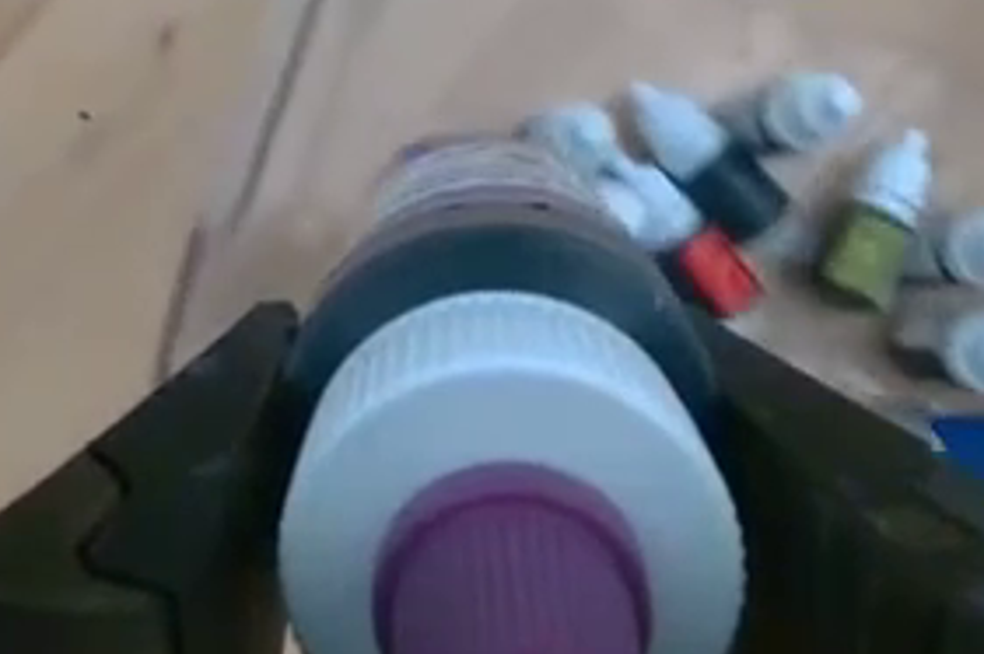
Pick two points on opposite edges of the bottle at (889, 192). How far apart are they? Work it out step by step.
Actual span ≈ 4.9 cm
Opposite edges: (844, 305), (915, 130)
Span in pixels = sqrt((915 - 844)^2 + (305 - 130)^2) = 189 px
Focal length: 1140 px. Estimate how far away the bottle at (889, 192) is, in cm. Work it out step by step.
Distance from the camera = focal length * actual span / span in pixels = 1140 * 4.9 / 189 = 29.6 cm
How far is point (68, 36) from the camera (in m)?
0.294
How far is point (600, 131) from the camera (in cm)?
25.6
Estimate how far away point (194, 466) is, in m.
0.071
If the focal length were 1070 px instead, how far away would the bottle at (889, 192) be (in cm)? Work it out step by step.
Distance from the camera = focal length * actual span / span in pixels = 1070 * 4.9 / 189 = 27.7 cm
